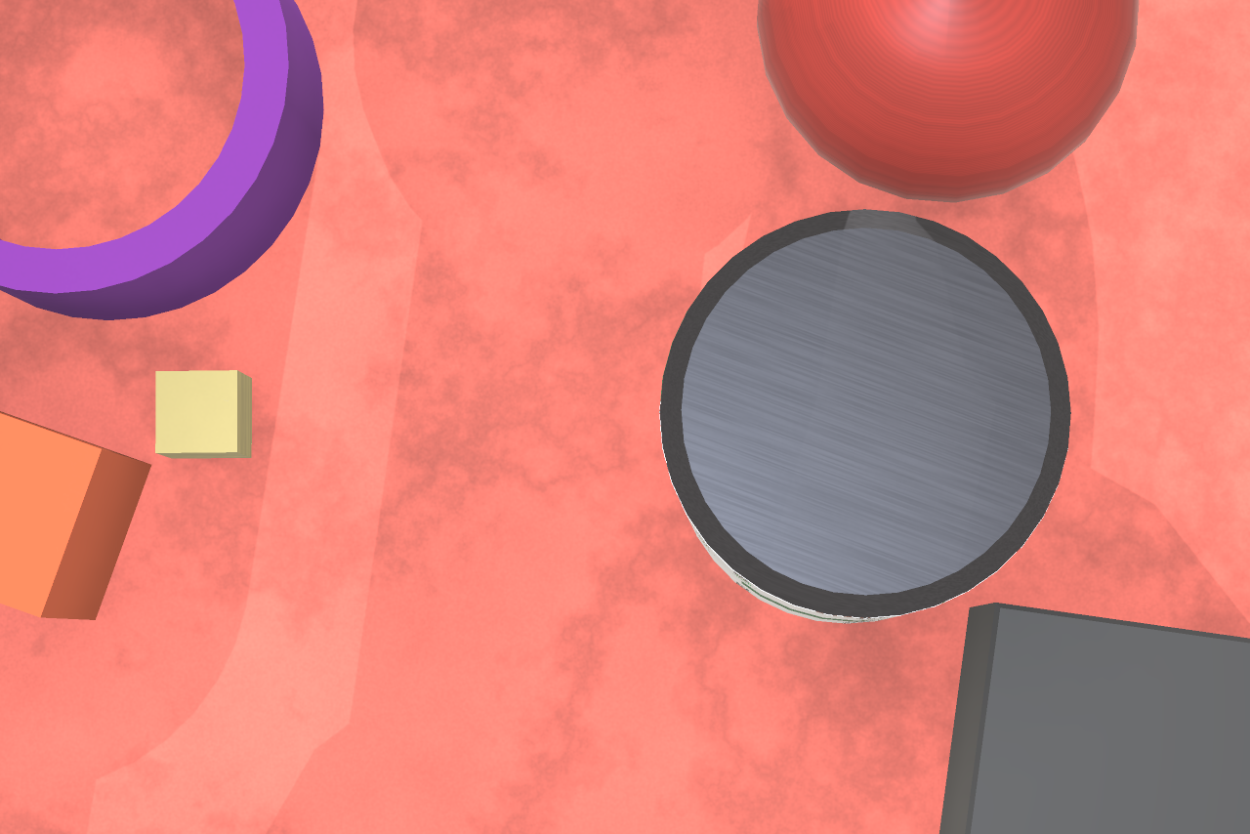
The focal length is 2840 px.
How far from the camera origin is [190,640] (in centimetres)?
62.0

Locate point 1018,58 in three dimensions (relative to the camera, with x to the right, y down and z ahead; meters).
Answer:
(0.077, -0.070, 0.554)

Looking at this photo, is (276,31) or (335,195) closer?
(276,31)

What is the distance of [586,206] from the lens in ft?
2.049

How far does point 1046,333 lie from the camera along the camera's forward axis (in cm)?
51.0

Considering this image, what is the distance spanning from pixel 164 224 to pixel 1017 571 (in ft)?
0.643

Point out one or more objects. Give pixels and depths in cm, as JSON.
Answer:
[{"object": "can", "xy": [864, 415], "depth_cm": 50.8}]

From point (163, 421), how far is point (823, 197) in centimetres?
15.1

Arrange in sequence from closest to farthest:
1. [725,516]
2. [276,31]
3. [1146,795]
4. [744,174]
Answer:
[725,516] < [1146,795] < [276,31] < [744,174]

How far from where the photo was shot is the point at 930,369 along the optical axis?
50.8 cm

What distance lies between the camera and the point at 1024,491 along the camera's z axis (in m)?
0.505

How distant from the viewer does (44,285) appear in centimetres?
58.0

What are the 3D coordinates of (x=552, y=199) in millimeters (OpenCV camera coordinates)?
(-16, -48, 625)

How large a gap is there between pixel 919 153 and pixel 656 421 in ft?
0.301

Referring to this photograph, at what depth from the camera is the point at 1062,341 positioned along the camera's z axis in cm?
61.7

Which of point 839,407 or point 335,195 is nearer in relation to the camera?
point 839,407

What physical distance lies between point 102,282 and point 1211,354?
9.34 inches

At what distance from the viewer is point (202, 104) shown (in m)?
0.630
